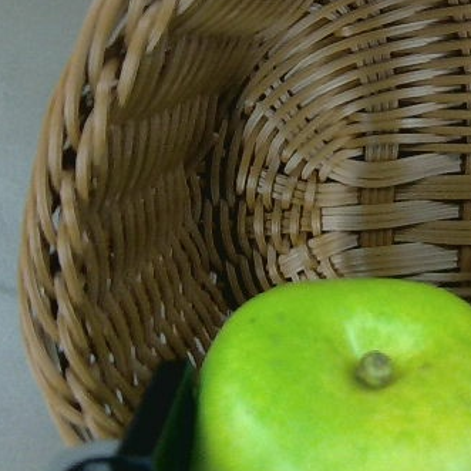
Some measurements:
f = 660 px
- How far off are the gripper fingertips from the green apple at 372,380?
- 0.028 m
